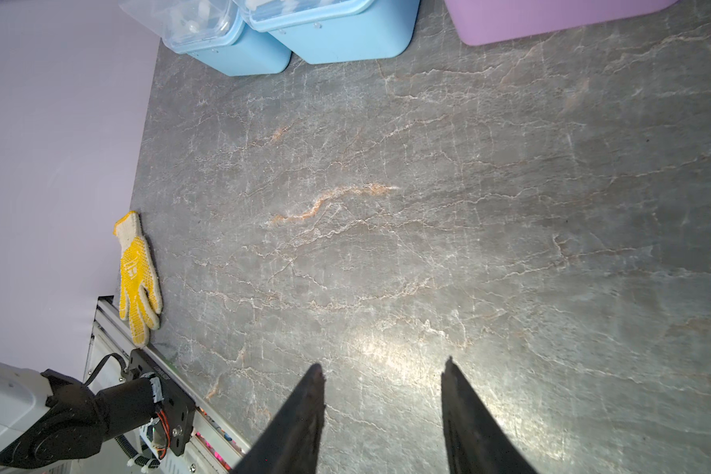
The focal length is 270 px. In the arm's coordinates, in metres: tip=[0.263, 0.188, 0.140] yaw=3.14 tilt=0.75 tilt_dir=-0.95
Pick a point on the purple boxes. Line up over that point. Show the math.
Purple boxes: at (553, 13)
Going straight down, the gripper lands at: (380, 382)
Gap right in the image ≈ 0.072 m
Gap up in the image ≈ 0.194 m
Image right, in the arm's axes = (cos(yaw), sin(yaw)) = (cos(3.14), sin(3.14)) = (-1.000, 0.002)
Image up, in the arm's axes = (-sin(yaw), cos(yaw)) = (-0.002, -1.000)
Move = gap right × image right + gap up × image up = 0.072 × (-1.000, 0.002) + 0.194 × (-0.002, -1.000) = (-0.072, -0.194) m
New position = tip + move = (0.263, 0.188) + (-0.072, -0.194) = (0.191, -0.006) m
Length of the move = √((-0.072)² + (-0.194)²) = 0.207 m
Already lined up (within 0.02 m)? 0.207 ≥ 0.02, so no
